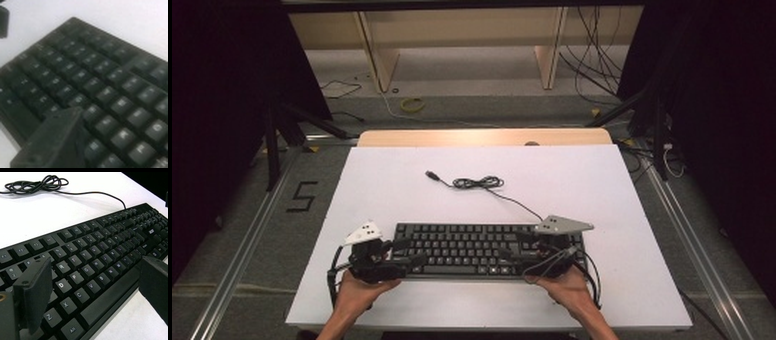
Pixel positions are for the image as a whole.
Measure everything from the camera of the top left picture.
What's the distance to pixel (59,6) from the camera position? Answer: Maybe 43.3cm.
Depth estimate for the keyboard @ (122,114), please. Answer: 22.2cm from the camera.
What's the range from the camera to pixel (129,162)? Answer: It's about 19.3cm away.
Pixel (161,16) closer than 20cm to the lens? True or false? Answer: False
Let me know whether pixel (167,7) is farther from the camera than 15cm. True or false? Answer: True
